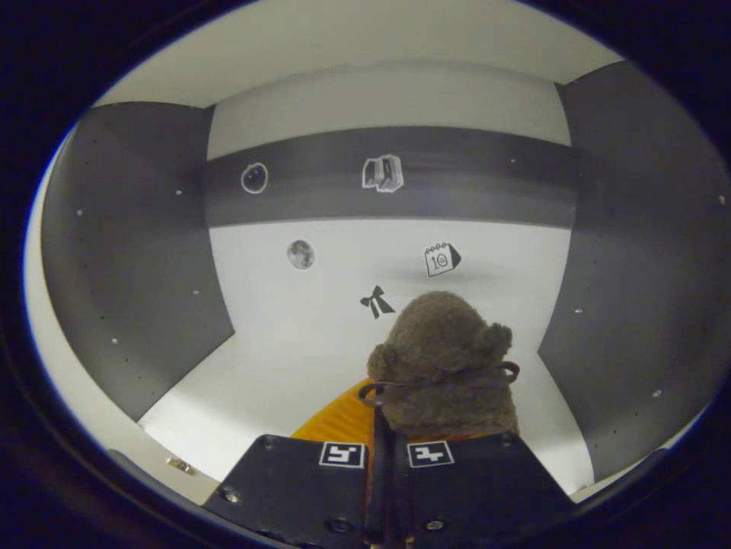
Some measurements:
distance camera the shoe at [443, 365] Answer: Its depth is about 103 mm.
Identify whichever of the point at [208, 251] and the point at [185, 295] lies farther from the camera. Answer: Farther: the point at [208, 251]
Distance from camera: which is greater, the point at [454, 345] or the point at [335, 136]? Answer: Looks like the point at [335, 136].
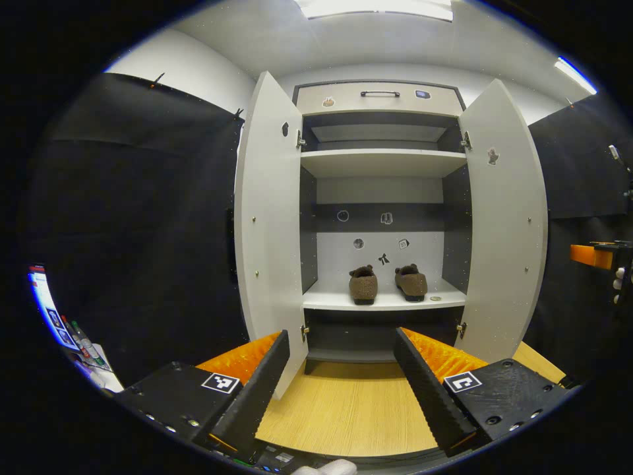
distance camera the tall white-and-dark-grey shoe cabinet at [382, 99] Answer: Its depth is about 492 mm.
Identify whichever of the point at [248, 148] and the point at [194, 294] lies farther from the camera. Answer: Farther: the point at [194, 294]
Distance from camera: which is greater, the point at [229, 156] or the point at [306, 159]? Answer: Looks like the point at [229, 156].
